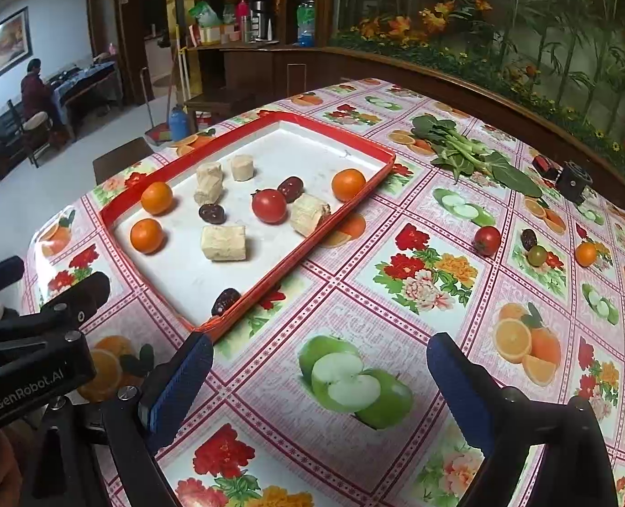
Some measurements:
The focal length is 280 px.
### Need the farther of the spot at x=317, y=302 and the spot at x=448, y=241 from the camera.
the spot at x=448, y=241

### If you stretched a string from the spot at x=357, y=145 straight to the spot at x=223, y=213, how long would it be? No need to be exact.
~20 cm

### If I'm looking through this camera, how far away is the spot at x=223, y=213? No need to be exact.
~26 cm

